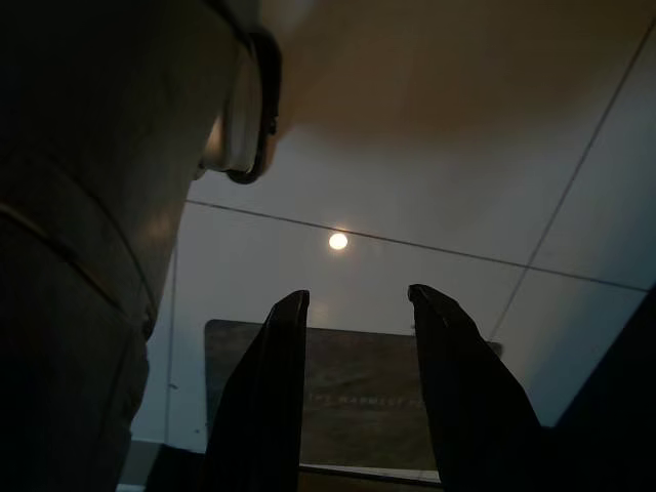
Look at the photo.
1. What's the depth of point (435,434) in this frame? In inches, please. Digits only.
3.4
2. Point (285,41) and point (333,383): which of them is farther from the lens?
point (333,383)
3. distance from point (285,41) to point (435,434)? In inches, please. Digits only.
21.3
